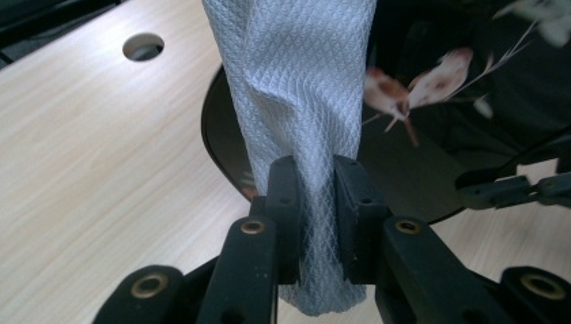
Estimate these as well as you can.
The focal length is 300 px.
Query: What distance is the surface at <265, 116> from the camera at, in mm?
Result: 99 millimeters
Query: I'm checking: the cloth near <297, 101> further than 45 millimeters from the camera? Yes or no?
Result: Yes
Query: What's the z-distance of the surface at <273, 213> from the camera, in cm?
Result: 7.4 centimeters
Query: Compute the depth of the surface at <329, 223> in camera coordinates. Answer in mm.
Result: 90 millimeters
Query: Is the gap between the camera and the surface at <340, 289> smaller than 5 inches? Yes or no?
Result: Yes
